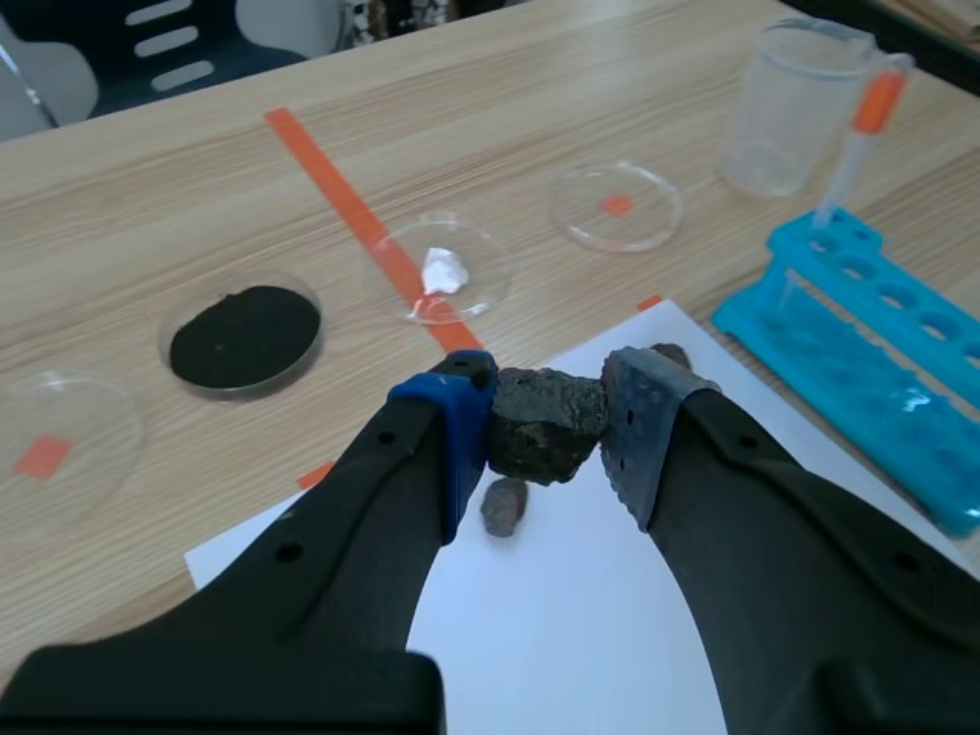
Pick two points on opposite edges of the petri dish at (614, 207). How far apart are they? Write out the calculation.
True span ~ 9.0 cm
Opposite edges: (553, 206), (682, 206)
Apparent span = 682 - 553 = 129 px
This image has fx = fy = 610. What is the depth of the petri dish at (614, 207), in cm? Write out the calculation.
Distance from the camera = focal length * true span / apparent span = 610 * 9.0 / 129 = 42.6 cm
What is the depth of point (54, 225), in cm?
39.4
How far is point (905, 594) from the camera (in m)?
0.07
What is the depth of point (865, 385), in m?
0.32
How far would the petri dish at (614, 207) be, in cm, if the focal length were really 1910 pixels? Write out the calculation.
Distance from the camera = focal length * true span / apparent span = 1910 * 9.0 / 129 = 133.3 cm
